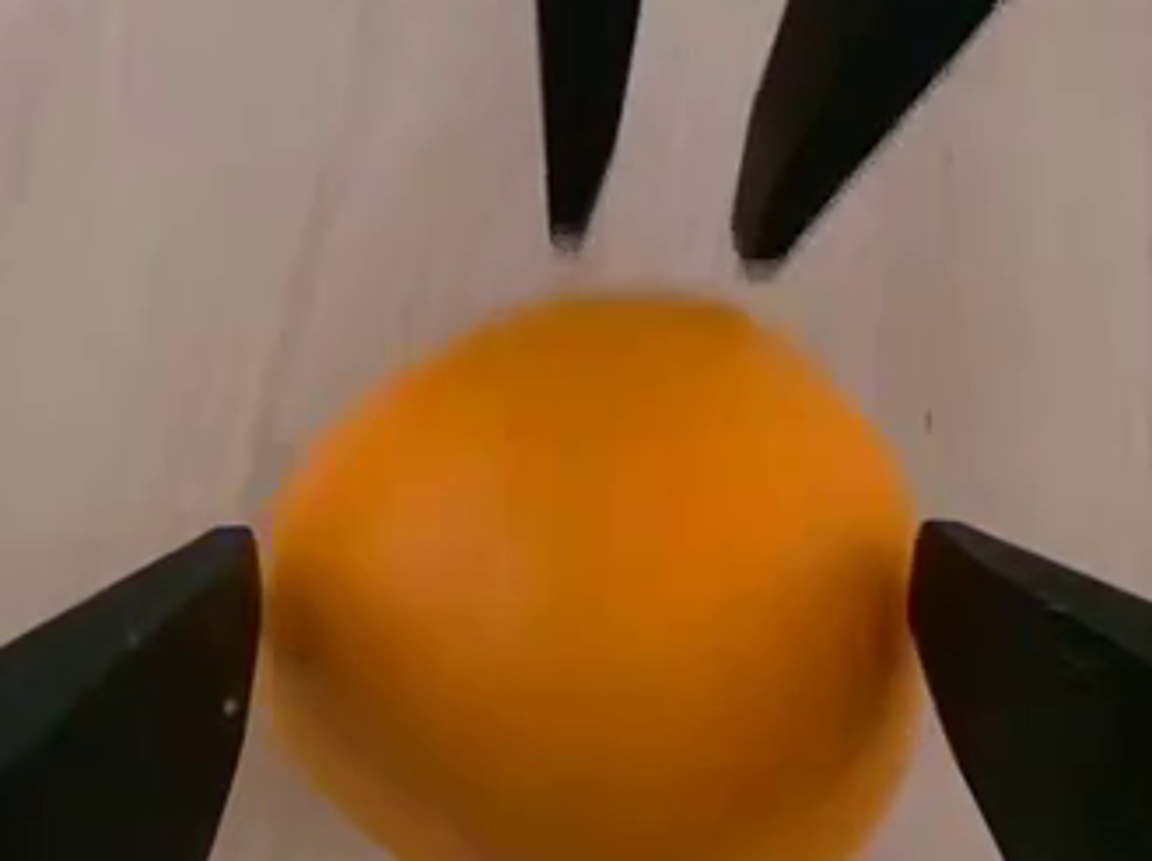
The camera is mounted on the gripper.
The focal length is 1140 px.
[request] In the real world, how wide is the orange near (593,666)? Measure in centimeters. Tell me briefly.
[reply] To fit around the orange near (593,666), the fingers should spread 6 cm.
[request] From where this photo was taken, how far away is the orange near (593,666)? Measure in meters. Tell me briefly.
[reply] In camera coordinates, the orange near (593,666) has a depth of 0.10 m.
